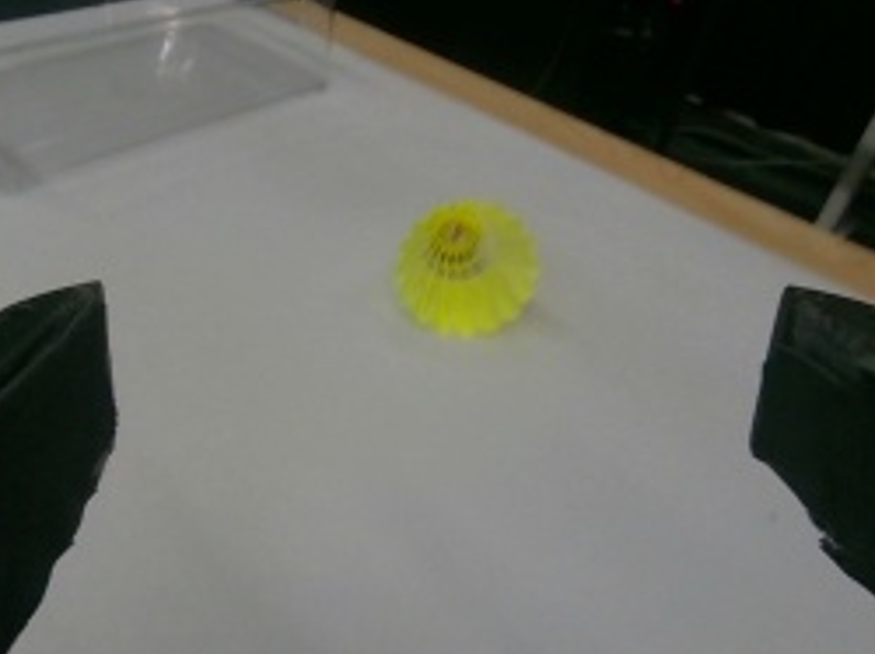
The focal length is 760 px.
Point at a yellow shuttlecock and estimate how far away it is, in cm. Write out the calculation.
Pixel: (467, 274)
Edges: (397, 267), (537, 267)
Apparent size = 537 - 397 = 140 px
Actual size ~ 6.3 cm
Depth = focal length * actual size / apparent size = 760 * 6.3 / 140 = 34.2 cm
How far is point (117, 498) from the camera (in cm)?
26.4
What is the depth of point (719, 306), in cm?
38.7
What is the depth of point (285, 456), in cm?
28.6
